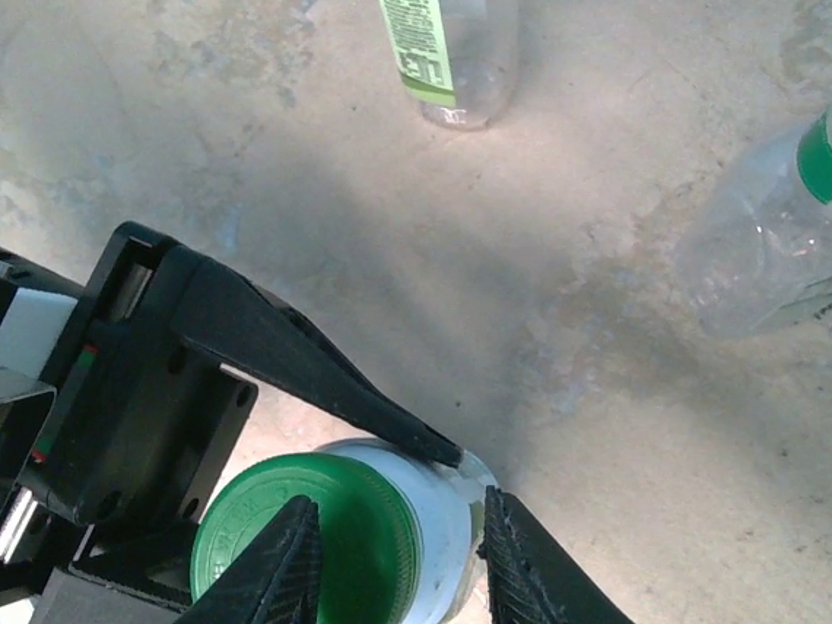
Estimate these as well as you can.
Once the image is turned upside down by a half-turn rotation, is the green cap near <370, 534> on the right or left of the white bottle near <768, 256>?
right
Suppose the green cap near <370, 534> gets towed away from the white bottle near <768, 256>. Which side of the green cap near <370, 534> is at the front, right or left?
left
